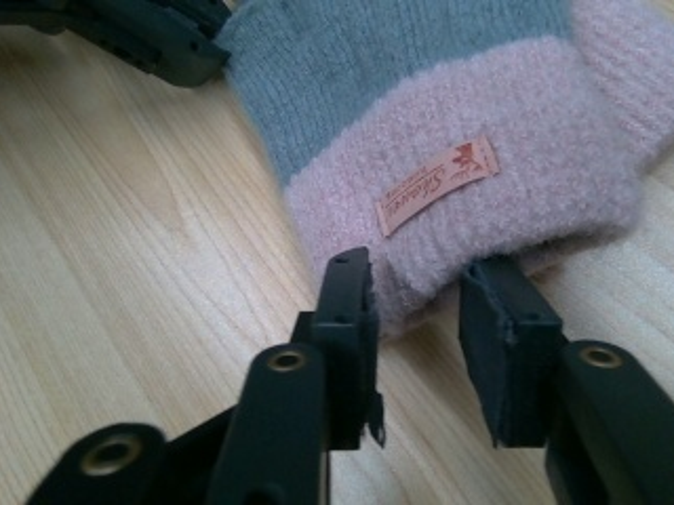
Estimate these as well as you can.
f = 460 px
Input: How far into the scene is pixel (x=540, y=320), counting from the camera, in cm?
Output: The photo places pixel (x=540, y=320) at a depth of 6.6 cm.
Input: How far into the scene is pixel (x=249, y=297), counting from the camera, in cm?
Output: The photo places pixel (x=249, y=297) at a depth of 14.3 cm.
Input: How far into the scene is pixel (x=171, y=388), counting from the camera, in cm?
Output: The photo places pixel (x=171, y=388) at a depth of 14.2 cm.
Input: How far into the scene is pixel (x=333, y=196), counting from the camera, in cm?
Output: The photo places pixel (x=333, y=196) at a depth of 12.0 cm.
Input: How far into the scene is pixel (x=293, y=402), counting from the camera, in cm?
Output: The photo places pixel (x=293, y=402) at a depth of 6.0 cm.
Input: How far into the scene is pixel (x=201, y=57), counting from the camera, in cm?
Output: The photo places pixel (x=201, y=57) at a depth of 15.0 cm.
